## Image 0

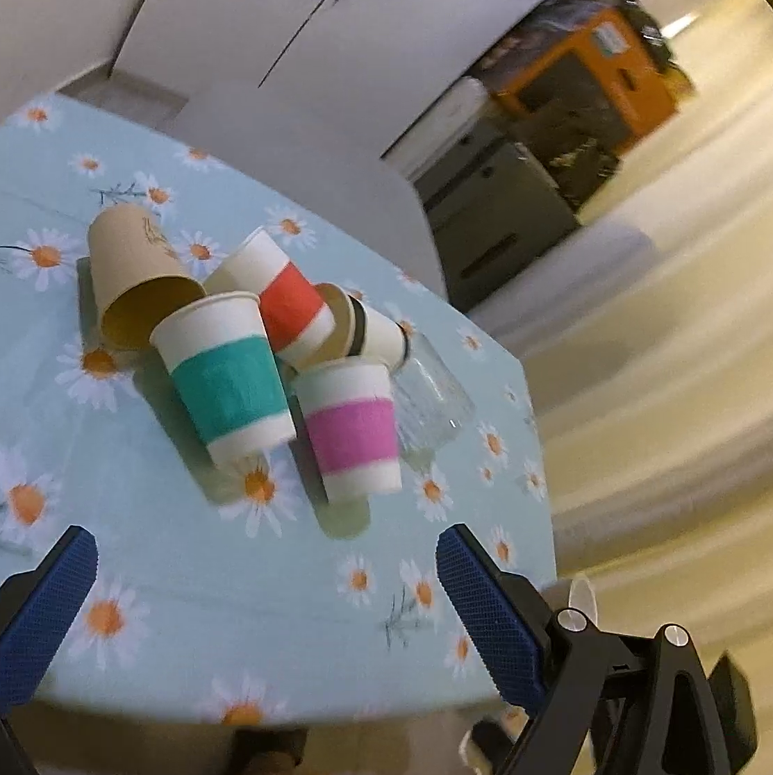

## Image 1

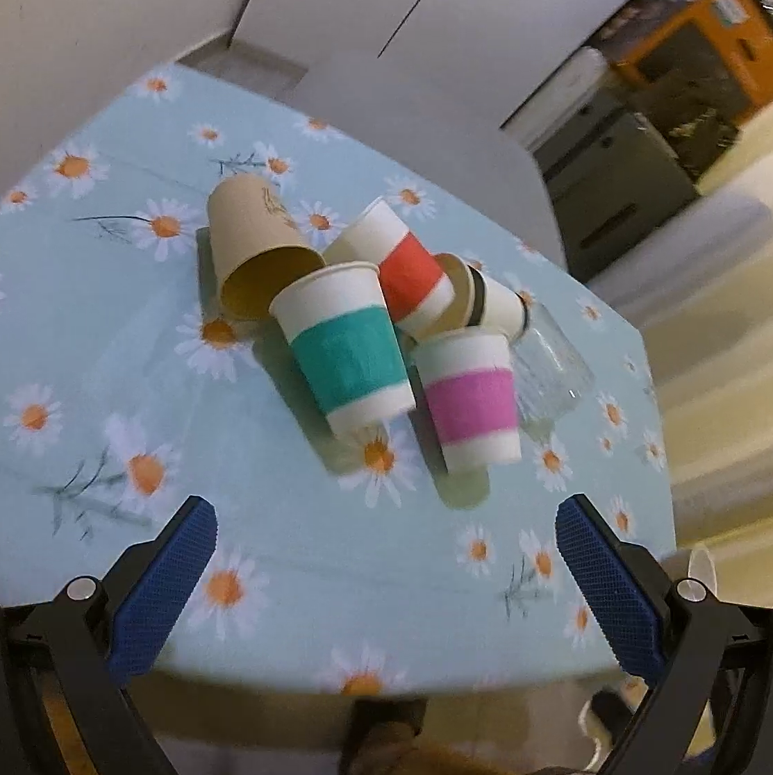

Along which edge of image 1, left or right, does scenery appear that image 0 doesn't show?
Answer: left
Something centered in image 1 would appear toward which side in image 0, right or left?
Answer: left
